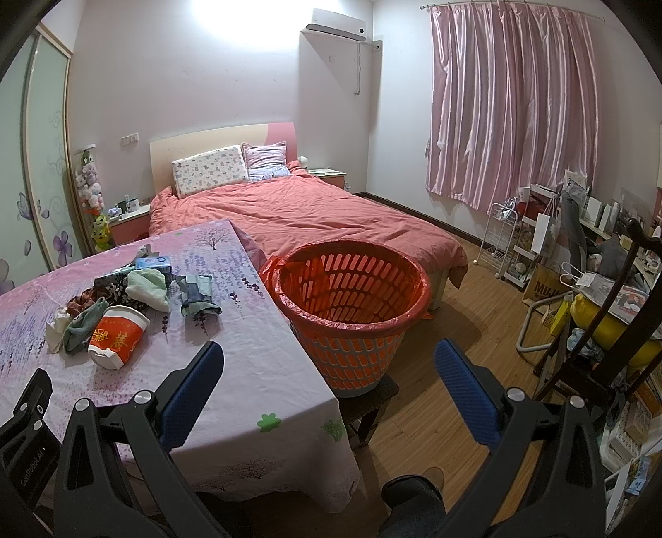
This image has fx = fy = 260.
Input: Compute the depth of pixel column 405, row 177 in camera coordinates. (Unit: m) Leave out the unit.
Output: 2.76
Input: What distance separates pixel column 242, row 141 from the camera? (Unit: m) Leave out the unit.
Output: 2.09
Input: I want to know how far pixel column 444, row 78 is from the camera. (Unit: m) Leave out the unit.
Output: 1.84
Input: Give the depth of pixel column 199, row 187 relative to the camera. (Unit: m) Leave out the unit.
Output: 1.84
Input: hey which is further back, pixel column 527, row 380 or pixel column 348, row 462
Output: pixel column 527, row 380
